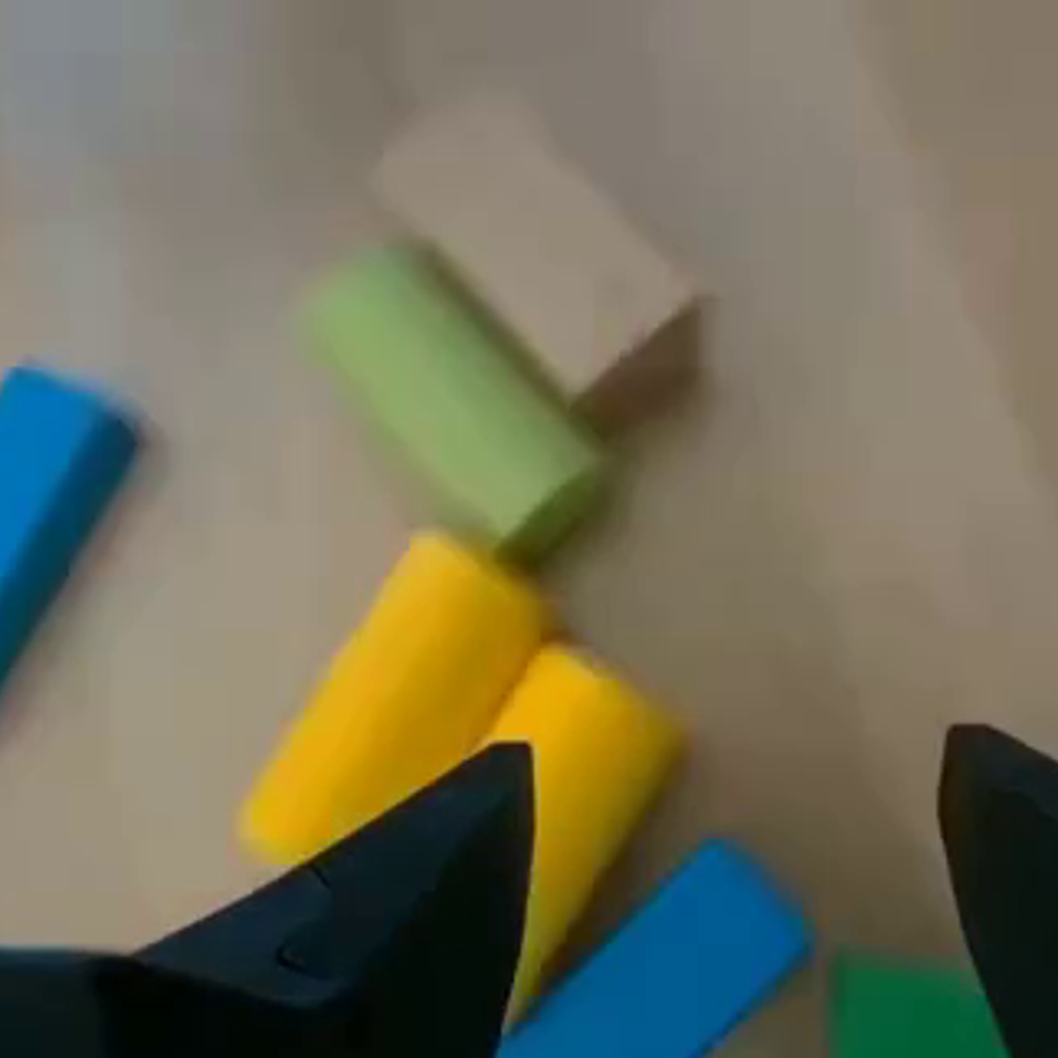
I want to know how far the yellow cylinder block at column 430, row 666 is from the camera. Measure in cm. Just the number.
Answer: 17.9
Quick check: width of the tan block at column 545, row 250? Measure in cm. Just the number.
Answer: 2.9
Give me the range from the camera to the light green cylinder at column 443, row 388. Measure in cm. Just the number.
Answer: 18.3
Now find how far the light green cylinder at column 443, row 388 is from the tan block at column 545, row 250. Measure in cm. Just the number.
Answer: 3.0
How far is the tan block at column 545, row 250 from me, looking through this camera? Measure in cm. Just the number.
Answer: 18.5
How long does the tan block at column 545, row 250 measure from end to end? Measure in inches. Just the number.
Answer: 2.6
